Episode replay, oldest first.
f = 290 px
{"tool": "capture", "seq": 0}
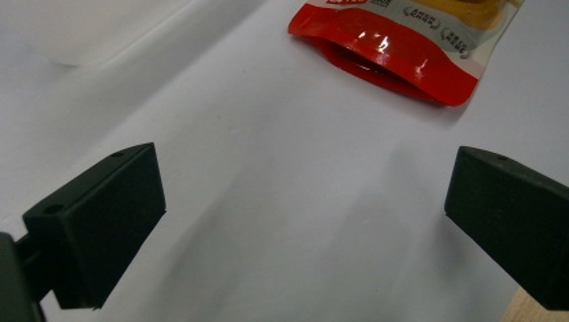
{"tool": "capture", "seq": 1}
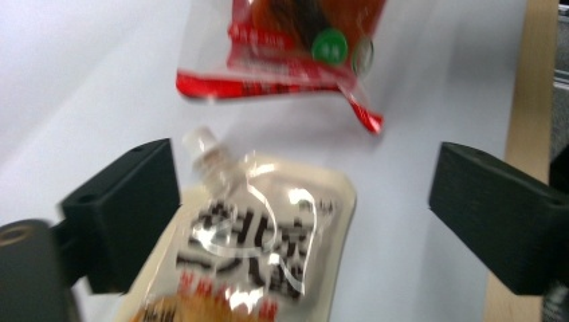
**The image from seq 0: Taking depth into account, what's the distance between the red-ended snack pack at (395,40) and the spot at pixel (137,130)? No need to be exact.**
122 mm

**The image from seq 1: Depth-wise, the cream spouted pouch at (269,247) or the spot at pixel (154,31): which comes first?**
The cream spouted pouch at (269,247)

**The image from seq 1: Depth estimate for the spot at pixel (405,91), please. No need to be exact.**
199 mm

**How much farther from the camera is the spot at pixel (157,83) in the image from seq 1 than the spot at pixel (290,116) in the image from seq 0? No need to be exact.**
76 mm

